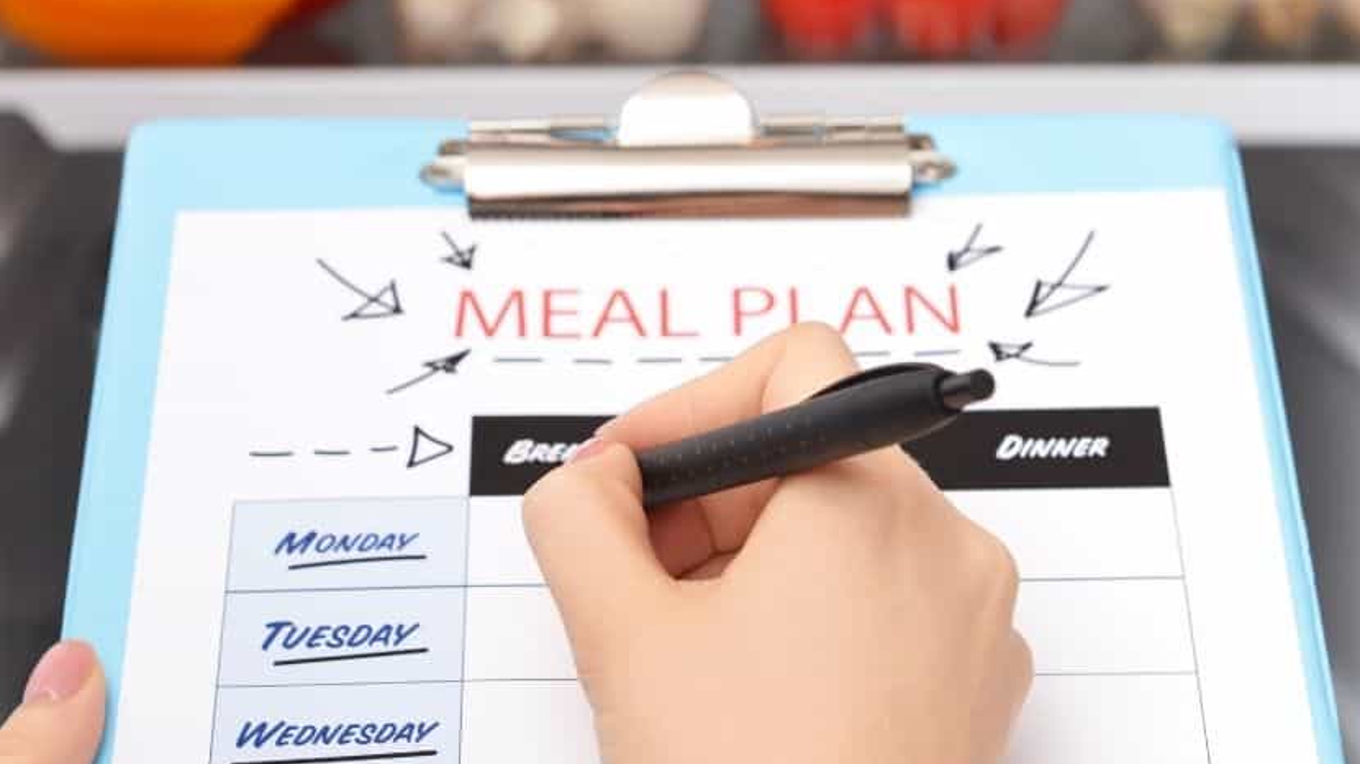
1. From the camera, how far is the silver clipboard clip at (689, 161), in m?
0.688 m or so.
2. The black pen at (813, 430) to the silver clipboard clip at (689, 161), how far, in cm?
I get 10.0 cm.
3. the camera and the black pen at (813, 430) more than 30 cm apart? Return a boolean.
True
